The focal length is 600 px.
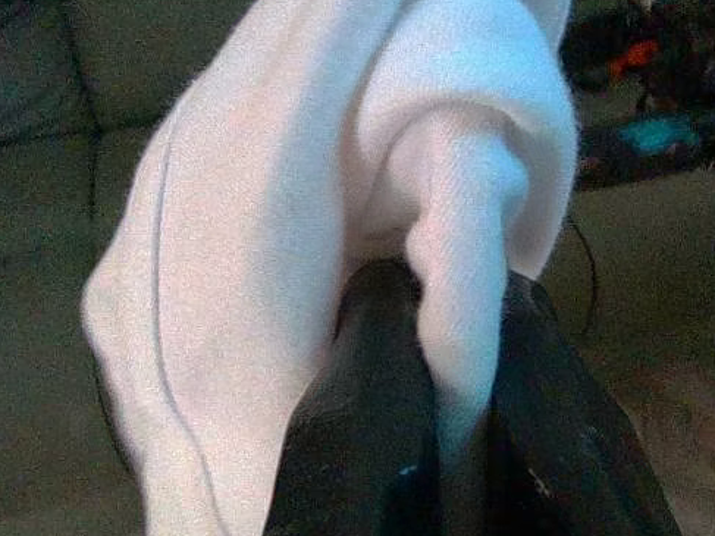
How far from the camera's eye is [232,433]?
0.321 feet

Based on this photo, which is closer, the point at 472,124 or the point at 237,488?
the point at 472,124

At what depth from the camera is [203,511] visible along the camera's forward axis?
109mm

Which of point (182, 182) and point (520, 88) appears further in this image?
point (182, 182)

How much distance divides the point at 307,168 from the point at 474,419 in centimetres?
3.8

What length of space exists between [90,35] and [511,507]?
0.955m

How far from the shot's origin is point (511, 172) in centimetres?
7.1

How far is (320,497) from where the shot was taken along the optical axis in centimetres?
5.6

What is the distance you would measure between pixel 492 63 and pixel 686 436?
1.030m

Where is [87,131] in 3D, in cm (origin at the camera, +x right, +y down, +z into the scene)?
(-38.3, -19.5, 86.5)

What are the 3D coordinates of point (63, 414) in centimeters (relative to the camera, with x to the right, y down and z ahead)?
(-24.4, 12.2, 51.1)

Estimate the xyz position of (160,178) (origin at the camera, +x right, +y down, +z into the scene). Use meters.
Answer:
(-0.041, -0.019, 0.126)

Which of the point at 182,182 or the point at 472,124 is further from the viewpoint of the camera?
the point at 182,182

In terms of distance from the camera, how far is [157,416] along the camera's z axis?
11.5 cm

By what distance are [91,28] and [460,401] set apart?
94.8 centimetres

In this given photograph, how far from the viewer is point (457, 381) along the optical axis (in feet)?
0.208

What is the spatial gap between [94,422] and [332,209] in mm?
508

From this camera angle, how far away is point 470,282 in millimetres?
64

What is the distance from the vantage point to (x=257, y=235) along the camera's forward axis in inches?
3.13

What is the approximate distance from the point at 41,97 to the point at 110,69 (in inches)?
3.88

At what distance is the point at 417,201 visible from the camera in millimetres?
77
